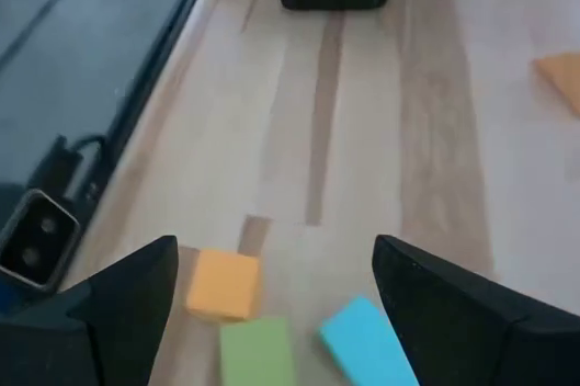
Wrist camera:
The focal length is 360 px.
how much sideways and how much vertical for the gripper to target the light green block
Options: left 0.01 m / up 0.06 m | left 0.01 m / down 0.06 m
left 0.01 m / down 0.06 m
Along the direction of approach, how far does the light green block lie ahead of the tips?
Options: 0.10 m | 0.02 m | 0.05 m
0.02 m
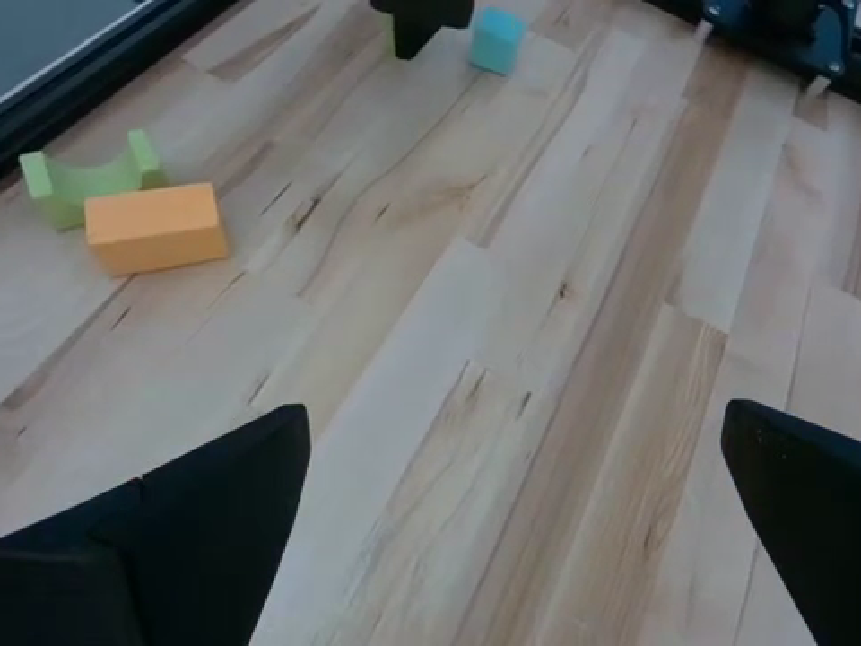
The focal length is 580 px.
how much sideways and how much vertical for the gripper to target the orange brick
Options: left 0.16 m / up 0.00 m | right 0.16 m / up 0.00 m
left 0.16 m / up 0.00 m
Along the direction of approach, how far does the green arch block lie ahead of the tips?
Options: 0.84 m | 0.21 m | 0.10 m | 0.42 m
0.21 m
